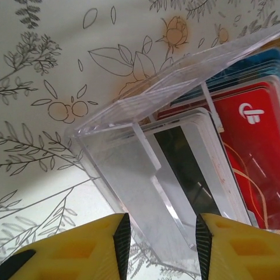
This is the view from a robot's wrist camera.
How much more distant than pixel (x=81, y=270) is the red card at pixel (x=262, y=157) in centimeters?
4.3 centimetres
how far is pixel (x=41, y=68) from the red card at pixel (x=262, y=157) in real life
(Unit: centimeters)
11.0 centimetres
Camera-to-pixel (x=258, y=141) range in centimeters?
9.7 centimetres
